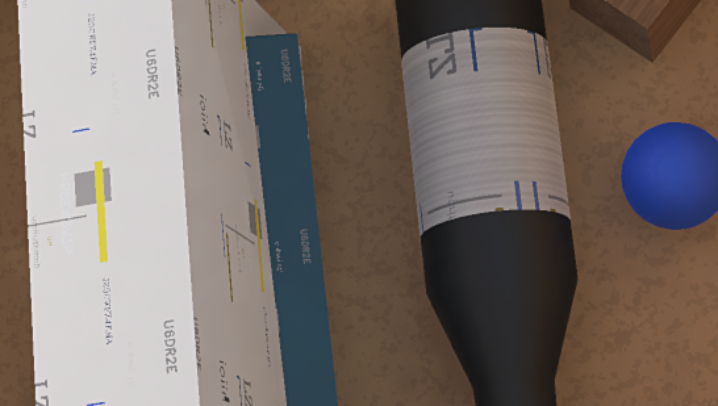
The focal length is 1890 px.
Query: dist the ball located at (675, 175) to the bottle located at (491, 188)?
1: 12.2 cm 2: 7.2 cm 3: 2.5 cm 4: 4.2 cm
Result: 2: 7.2 cm
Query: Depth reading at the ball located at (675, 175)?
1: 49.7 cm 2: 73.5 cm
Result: 2: 73.5 cm
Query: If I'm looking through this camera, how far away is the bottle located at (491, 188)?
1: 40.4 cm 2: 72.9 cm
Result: 2: 72.9 cm
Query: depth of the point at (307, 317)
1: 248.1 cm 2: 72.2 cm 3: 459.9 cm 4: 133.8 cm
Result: 2: 72.2 cm
